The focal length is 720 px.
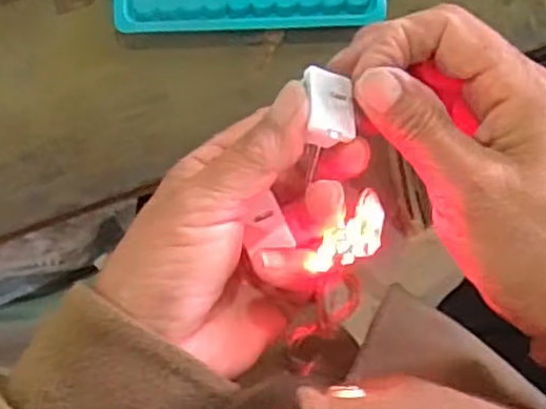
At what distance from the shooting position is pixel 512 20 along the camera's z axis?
346 millimetres

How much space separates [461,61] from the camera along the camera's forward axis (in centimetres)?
25.5

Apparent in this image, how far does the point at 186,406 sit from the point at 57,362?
0.156 ft

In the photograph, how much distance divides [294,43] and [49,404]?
0.201 metres

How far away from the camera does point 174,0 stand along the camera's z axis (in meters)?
0.359

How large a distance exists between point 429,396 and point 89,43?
9.32 inches

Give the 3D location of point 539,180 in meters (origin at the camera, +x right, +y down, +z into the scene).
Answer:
(0.090, -0.008, 0.239)

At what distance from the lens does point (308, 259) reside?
10.91 inches

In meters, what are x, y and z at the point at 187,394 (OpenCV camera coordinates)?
(-0.030, 0.068, 0.255)

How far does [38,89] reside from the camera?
0.359 metres

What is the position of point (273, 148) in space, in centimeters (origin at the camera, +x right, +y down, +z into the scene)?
(0.0, -2.0, 25.8)

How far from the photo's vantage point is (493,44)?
0.823ft

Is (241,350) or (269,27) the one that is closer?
(241,350)

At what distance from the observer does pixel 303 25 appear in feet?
1.161

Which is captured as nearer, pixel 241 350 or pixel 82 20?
pixel 241 350

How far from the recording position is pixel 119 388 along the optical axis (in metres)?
0.248

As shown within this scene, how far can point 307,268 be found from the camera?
0.276 m

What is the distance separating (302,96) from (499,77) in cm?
6.9

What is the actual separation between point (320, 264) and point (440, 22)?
0.325 feet

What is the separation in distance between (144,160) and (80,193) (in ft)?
0.112
